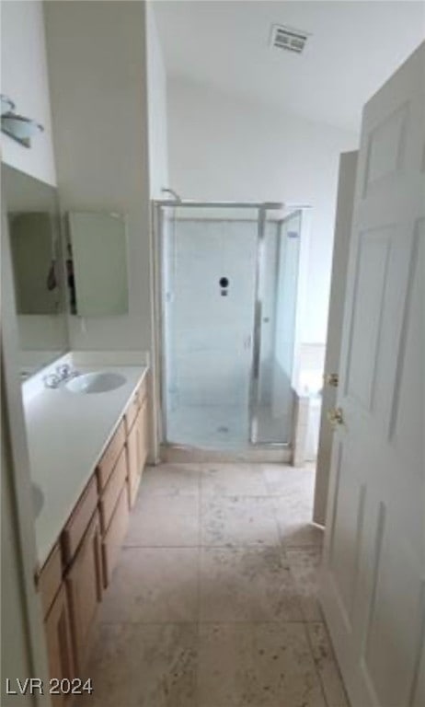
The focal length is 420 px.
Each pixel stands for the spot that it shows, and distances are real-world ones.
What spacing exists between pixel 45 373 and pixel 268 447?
1.77m

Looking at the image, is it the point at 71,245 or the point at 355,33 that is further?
the point at 71,245

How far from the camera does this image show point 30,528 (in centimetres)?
75

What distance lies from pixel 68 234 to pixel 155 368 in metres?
1.11

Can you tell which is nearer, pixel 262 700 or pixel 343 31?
pixel 262 700

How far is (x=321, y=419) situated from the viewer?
2443 mm

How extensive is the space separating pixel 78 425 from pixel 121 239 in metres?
1.44

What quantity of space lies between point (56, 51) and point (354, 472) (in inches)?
113

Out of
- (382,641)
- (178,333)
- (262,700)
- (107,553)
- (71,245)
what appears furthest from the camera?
(178,333)

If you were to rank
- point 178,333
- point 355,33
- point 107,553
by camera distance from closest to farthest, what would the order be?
point 107,553, point 355,33, point 178,333

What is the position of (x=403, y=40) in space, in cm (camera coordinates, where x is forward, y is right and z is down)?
(221, 101, -166)

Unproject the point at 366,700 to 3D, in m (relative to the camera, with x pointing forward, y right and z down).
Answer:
(1.33, 0.49, 1.11)

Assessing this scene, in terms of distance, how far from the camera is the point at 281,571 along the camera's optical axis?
2.16m

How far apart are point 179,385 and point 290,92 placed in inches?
103

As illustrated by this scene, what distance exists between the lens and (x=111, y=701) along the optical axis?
1516 mm

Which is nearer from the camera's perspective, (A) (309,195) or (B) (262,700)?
(B) (262,700)

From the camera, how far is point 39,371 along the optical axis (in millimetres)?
2420

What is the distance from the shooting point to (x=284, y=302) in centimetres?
344

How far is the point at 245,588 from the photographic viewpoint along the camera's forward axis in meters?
2.04

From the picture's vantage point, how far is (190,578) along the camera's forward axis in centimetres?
210

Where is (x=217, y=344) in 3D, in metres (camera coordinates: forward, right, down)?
(3.92, 0.05, -0.08)

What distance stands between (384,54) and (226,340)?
7.65ft

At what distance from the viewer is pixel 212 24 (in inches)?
103
